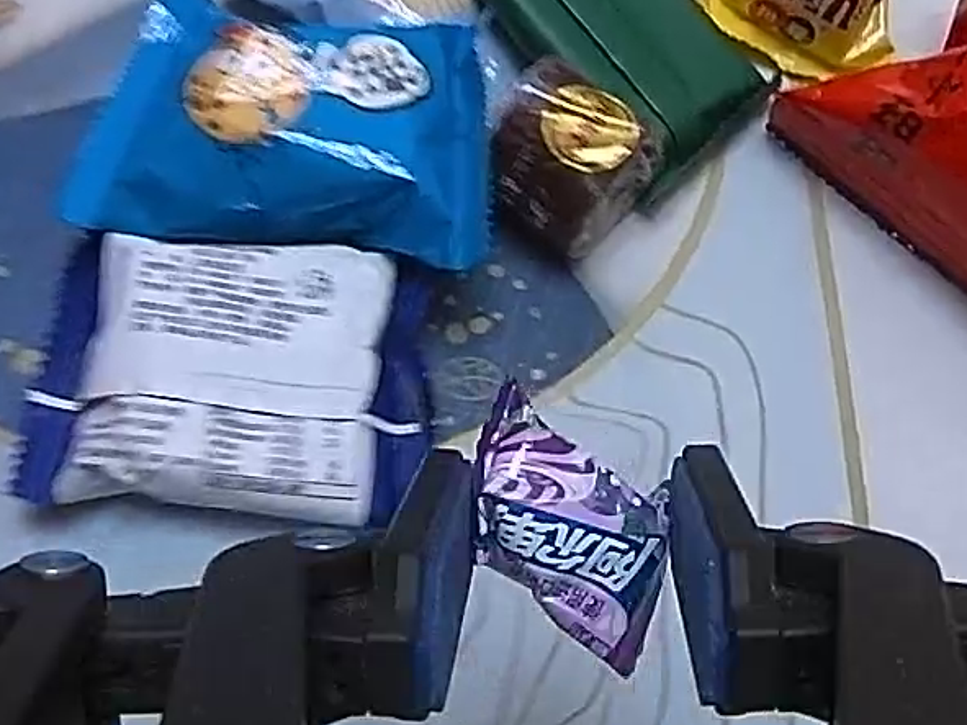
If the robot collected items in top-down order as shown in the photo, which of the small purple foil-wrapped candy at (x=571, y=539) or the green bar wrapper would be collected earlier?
the green bar wrapper

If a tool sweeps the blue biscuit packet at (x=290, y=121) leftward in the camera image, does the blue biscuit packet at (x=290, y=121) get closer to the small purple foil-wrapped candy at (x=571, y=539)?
no

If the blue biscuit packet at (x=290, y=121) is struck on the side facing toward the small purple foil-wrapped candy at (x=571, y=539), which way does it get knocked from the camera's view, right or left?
left

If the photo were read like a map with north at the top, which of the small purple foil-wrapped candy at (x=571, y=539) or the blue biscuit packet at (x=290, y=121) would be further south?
the small purple foil-wrapped candy

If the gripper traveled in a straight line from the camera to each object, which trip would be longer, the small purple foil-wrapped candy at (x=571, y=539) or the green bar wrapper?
the green bar wrapper

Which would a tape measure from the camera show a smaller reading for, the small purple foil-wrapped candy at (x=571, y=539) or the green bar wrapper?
the small purple foil-wrapped candy

